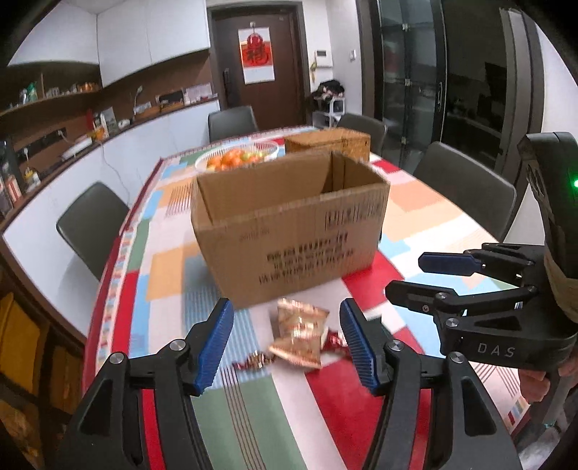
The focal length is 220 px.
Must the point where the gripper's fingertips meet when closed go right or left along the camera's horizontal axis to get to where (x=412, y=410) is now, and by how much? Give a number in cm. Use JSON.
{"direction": "right", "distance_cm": 3.5}

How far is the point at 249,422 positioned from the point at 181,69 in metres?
2.426

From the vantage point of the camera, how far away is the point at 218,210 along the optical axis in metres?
0.348

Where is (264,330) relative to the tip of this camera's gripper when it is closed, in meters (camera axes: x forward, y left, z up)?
(0.149, 0.029, -0.078)

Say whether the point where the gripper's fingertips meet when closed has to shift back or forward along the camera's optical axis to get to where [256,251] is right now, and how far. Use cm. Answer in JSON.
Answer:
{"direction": "forward", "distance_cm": 10.9}

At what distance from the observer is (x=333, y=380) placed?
0.220 meters

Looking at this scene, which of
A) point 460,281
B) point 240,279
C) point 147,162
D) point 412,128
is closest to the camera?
point 240,279

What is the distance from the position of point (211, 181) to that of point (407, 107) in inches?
69.09

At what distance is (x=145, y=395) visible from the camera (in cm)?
20.2

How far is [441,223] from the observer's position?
41.0 cm

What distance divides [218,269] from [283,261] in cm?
7.6

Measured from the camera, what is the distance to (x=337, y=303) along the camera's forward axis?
0.301m

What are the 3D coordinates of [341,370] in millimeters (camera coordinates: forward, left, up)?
(228, -66, -148)

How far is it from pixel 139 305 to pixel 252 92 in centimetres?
242.0

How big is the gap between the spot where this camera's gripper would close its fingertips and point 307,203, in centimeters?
12.0

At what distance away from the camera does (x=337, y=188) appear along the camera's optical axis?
0.378 m

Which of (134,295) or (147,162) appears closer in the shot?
(134,295)

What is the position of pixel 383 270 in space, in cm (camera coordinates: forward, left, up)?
(33.6, -15.8, -4.0)

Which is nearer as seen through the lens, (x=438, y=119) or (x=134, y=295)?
(x=134, y=295)

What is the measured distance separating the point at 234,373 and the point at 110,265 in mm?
394

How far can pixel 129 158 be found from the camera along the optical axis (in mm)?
1477

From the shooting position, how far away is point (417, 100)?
3.823 feet

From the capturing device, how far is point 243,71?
1781mm

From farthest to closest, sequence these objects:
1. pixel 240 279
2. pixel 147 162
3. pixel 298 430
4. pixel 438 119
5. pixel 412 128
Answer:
1. pixel 147 162
2. pixel 412 128
3. pixel 438 119
4. pixel 240 279
5. pixel 298 430

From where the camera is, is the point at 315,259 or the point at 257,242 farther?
the point at 315,259

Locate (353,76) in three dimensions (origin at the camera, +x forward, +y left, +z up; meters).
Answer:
(1.581, -0.640, 1.599)

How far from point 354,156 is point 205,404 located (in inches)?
28.09
